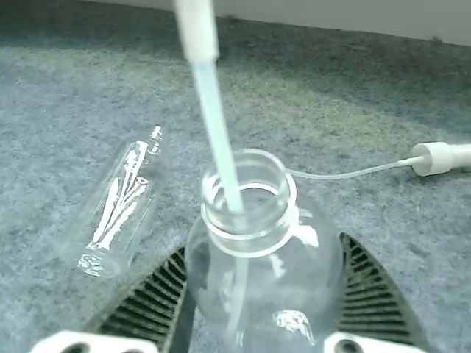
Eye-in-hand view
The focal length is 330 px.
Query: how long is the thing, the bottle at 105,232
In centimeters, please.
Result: 11.5 cm
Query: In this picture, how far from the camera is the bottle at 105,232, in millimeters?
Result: 223 mm
